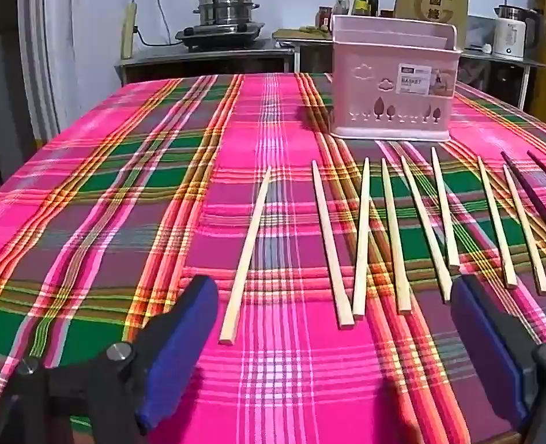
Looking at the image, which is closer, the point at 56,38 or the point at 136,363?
the point at 136,363

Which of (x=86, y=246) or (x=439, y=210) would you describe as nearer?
(x=86, y=246)

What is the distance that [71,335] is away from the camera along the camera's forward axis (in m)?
0.170

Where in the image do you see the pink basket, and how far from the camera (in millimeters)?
(391, 75), 342 millimeters

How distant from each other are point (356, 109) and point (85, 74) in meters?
1.124

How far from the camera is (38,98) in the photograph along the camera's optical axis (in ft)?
3.420

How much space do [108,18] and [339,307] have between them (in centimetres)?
140.0

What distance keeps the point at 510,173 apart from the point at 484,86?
5.067ft

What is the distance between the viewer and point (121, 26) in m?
1.193

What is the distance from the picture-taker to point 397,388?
0.461 feet

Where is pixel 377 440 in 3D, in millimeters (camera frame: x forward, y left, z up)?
(121, -38, -91)

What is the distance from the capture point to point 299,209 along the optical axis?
268 mm

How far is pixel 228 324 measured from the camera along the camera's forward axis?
0.179 metres

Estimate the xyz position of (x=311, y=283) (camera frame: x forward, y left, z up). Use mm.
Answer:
(203, -21, -36)

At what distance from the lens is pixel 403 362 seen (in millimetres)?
152

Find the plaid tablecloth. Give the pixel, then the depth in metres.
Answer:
(77, 249), 0.234 metres

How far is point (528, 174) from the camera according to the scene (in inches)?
11.67

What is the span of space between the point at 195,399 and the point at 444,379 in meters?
0.113

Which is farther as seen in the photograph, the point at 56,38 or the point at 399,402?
the point at 56,38
